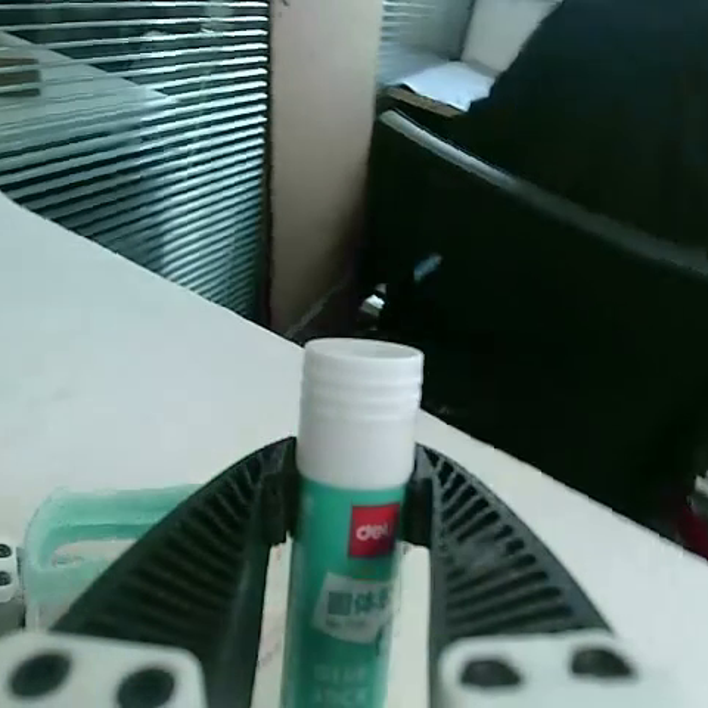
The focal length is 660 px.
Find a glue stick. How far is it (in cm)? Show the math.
Location: (356, 428)
Opposite edges: (297, 521), (397, 530)
Size in pixels = sqrt((397 - 297)^2 + (530 - 521)^2) = 100 px
Actual size: about 1.9 cm
Depth = focal length * actual size / size in pixels = 660 * 1.9 / 100 = 12.5 cm
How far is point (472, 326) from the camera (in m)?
0.828
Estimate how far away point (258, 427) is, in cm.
54.2
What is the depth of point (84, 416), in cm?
49.9
